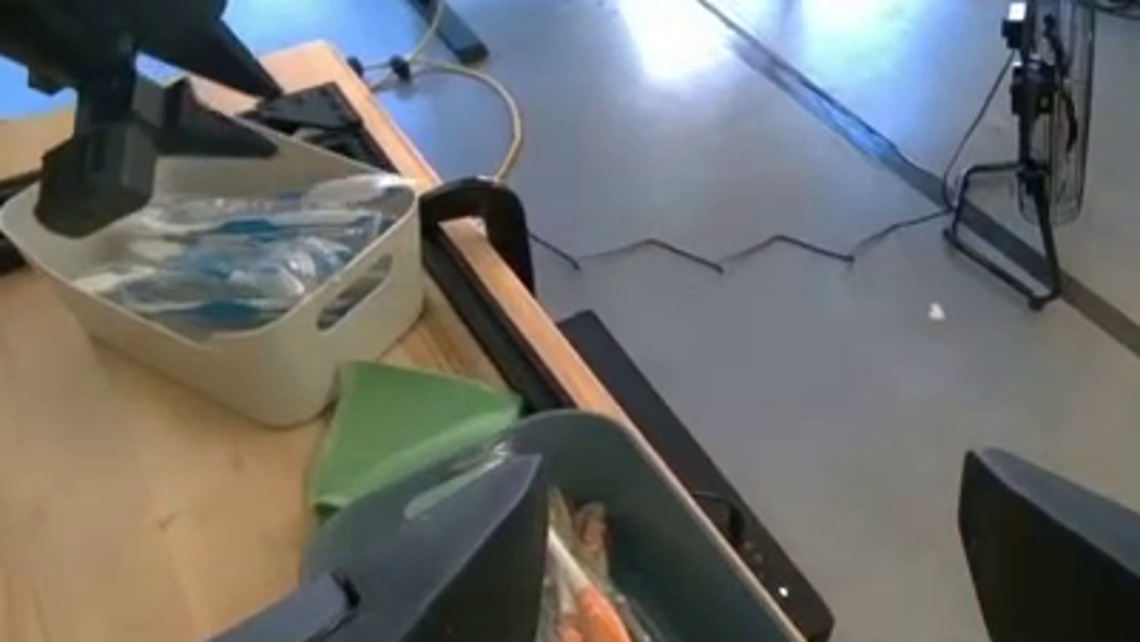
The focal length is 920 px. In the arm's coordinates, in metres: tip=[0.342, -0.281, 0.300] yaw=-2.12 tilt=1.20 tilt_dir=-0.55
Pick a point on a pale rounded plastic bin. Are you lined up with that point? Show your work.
Pale rounded plastic bin: at (262, 370)
Going straight down, the gripper lands: below the picture
Offset right in the picture ≈ -0.217 m
Offset up in the picture ≈ 0.254 m
Picture right, in the arm's axes = (cos(yaw), sin(yaw)) = (cos(-2.12), sin(-2.12)) = (-0.522, -0.853)
Picture up, in the arm's axes = (-sin(yaw), cos(yaw)) = (0.853, -0.522)
Move = offset right × picture right + offset up × picture up = -0.217 × (-0.522, -0.853) + 0.254 × (0.853, -0.522) = (0.330, 0.053) m
New position = tip + move = (0.342, -0.281) + (0.330, 0.053) = (0.672, -0.228) m
Distance to move = √(0.330² + 0.053²) = 0.334 m
Lined up (within 0.02 m)? 0.334 ≥ 0.02, so no
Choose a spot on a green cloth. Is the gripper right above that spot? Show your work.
Green cloth: at (416, 416)
Going straight down, the gripper lands: below the picture
Offset right in the picture ≈ -0.147 m
Offset up in the picture ≈ 0.257 m
Picture right, in the arm's axes = (cos(yaw), sin(yaw)) = (cos(-2.12), sin(-2.12)) = (-0.522, -0.853)
Picture up, in the arm's axes = (-sin(yaw), cos(yaw)) = (0.853, -0.522)
Move = offset right × picture right + offset up × picture up = -0.147 × (-0.522, -0.853) + 0.257 × (0.853, -0.522) = (0.296, -0.009) m
New position = tip + move = (0.342, -0.281) + (0.296, -0.009) = (0.638, -0.290) m
Distance to move = √(0.296² + (-0.009)²) = 0.296 m
Lined up (within 0.02 m)? 0.296 ≥ 0.02, so no
